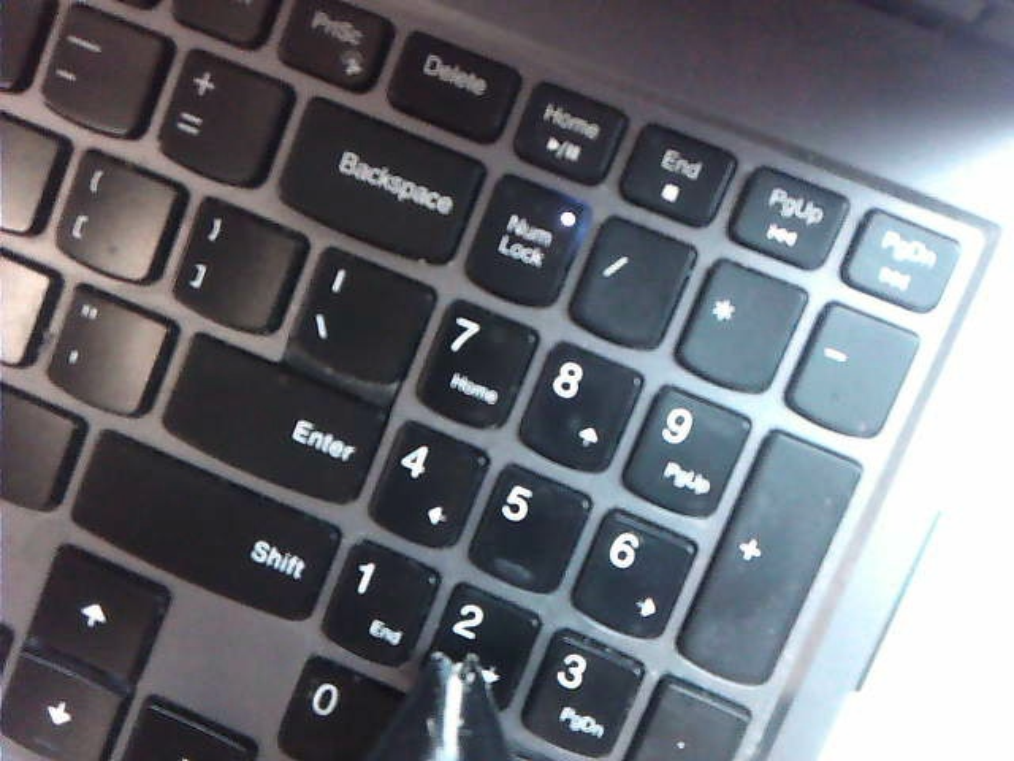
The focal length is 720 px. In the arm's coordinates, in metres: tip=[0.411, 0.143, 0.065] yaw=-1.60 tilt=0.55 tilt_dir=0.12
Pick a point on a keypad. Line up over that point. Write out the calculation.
Keypad: pixel (523, 413)
Going straight down, the gripper lands at: (460, 634)
Error right in the image ≈ 0.009 m
Error up in the image ≈ 0.032 m
Image right, in the arm's axes = (cos(yaw), sin(yaw)) = (cos(-1.60), sin(-1.60)) = (-0.029, -1.000)
Image up, in the arm's axes = (-sin(yaw), cos(yaw)) = (1.000, -0.029)
Move = error right · image right + error up · image up = 0.009 · (-0.029, -1.000) + 0.032 · (1.000, -0.029) = (0.032, -0.010) m
Goal = tip + move = (0.411, 0.143) + (0.032, -0.010) = (0.443, 0.133) m
Length of the move = √(0.032² + (-0.010)²) = 0.034 m
Lined up before the move (within 0.02 m)? 0.034 ≥ 0.02, so no
